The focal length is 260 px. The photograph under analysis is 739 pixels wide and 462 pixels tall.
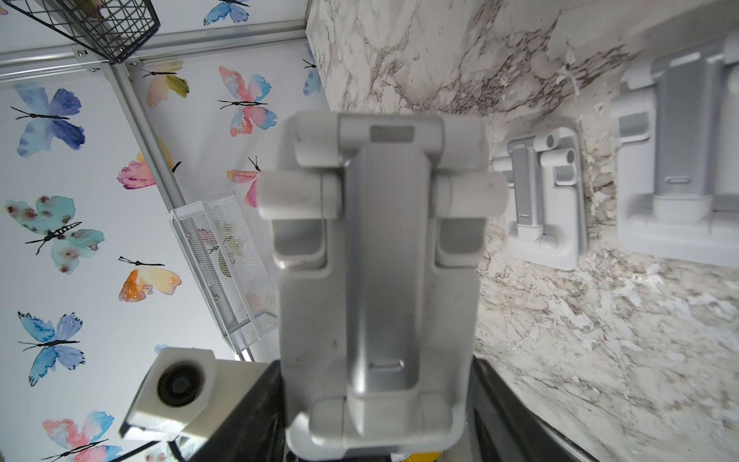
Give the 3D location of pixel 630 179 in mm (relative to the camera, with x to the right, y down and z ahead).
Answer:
(171, -31, 170)

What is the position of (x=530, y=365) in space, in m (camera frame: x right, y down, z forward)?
(0.204, 0.163, 0.332)

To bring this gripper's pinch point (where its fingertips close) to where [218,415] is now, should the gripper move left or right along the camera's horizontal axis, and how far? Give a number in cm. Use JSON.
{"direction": "left", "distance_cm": 8.1}

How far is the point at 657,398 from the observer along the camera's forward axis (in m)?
0.21

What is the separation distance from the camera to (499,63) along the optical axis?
0.767ft

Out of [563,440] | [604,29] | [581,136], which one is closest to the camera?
[604,29]

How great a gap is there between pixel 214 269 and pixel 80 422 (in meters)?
0.40

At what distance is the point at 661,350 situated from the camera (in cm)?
20.0

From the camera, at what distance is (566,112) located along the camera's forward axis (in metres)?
0.20

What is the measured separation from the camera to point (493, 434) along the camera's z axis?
0.08 metres

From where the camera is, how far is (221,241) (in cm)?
57.5

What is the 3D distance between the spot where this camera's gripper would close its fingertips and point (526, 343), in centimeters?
31.1

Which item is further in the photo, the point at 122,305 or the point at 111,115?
the point at 122,305

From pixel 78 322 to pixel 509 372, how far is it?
0.82 m

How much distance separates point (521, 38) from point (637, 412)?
12.73 inches

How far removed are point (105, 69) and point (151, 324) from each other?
19.31 inches

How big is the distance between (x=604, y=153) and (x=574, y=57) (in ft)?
0.22

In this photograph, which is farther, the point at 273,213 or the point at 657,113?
the point at 657,113

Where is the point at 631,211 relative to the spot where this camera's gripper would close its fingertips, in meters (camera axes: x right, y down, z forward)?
(0.173, -0.062, 0.076)

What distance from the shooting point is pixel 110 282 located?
547 mm

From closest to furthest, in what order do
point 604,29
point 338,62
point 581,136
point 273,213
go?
point 273,213
point 604,29
point 581,136
point 338,62

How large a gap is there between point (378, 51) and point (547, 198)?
30.7cm

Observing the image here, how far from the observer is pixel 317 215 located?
0.07 meters

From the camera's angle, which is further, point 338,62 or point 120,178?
point 120,178

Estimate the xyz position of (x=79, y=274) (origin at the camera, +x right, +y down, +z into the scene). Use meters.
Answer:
(-0.598, 0.086, 0.527)

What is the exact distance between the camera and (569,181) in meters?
0.20

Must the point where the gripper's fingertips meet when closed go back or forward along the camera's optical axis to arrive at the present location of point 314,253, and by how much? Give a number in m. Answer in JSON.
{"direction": "back", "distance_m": 0.025}
